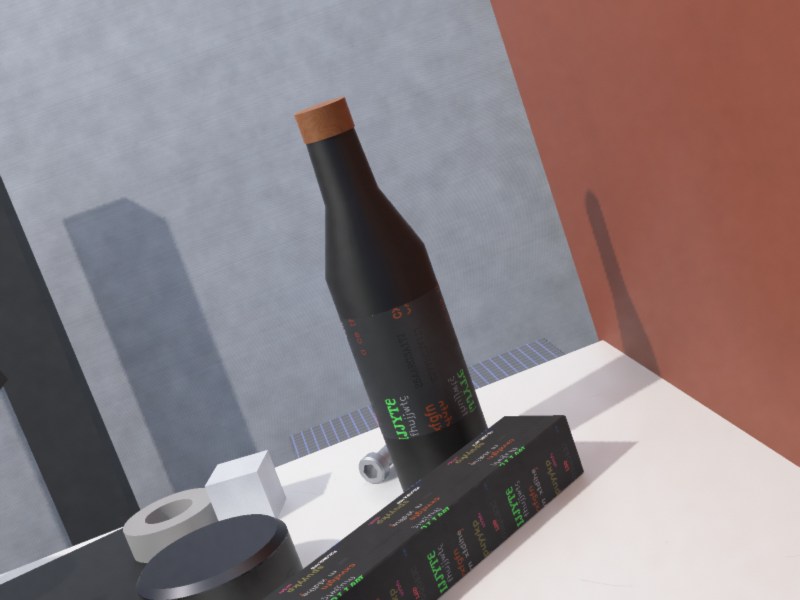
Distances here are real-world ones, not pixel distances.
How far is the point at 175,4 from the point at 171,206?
442 millimetres

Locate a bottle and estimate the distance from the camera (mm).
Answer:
(389, 305), 731 mm

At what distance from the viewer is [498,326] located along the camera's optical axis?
10.377 ft

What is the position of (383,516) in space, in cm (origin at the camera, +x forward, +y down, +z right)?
(66.6, 10.9, -0.8)

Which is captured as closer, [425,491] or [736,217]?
[736,217]

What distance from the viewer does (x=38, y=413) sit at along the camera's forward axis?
2468 mm

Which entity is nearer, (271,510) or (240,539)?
(240,539)

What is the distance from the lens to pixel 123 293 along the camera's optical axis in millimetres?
2979

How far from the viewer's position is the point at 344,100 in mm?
730

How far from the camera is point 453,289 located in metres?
3.13

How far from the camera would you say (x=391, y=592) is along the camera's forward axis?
24.34 inches

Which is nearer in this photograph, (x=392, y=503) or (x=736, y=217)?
(x=736, y=217)

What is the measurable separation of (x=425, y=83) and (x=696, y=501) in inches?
96.83

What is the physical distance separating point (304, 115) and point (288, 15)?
2294mm

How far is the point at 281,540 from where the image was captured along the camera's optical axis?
2.269 feet

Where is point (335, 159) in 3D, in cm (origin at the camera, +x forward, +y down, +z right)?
(72.7, -7.7, -3.5)

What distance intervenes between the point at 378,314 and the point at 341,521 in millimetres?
132

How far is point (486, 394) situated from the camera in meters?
0.91
